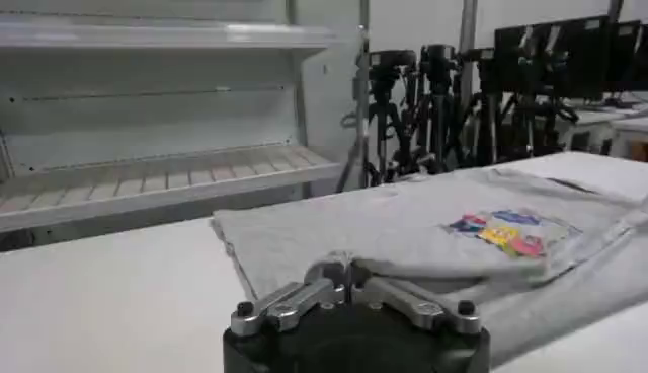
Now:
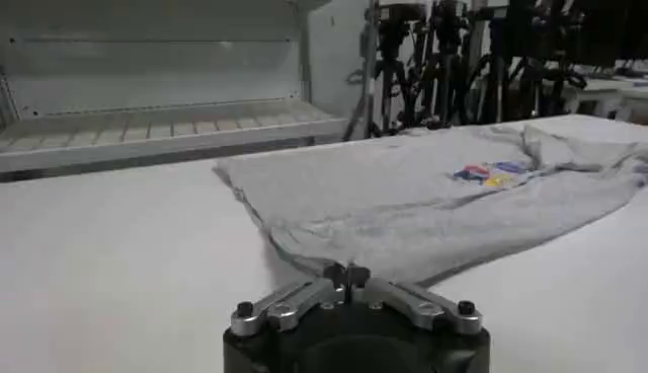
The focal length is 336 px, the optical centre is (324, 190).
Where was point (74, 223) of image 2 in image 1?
[49, 304]
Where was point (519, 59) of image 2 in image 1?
[510, 95]
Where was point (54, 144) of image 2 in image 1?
[46, 202]
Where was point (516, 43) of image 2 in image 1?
[505, 81]
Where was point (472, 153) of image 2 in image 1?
[469, 201]
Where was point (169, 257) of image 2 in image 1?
[148, 345]
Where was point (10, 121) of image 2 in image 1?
[6, 177]
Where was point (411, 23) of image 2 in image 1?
[401, 68]
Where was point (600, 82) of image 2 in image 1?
[591, 114]
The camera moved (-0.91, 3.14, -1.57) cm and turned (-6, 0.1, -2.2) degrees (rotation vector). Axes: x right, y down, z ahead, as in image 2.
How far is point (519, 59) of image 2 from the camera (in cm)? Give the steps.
Same point in image 1: (510, 95)
Lens distortion: small
With the camera's turn undone = (510, 95) rotated by (6, -0.1, 2.2) degrees = (520, 63)
Disparity in y = 63 − 59 = 4 px, too small to triangulate
Depth ≈ 144.2 cm
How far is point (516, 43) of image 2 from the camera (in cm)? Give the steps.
Same point in image 1: (505, 81)
Lens distortion: small
With the camera's turn undone = (505, 81) rotated by (6, -0.1, 2.2) degrees = (516, 48)
Disparity in y = 48 − 43 = 5 px, too small to triangulate
Depth ≈ 132.3 cm
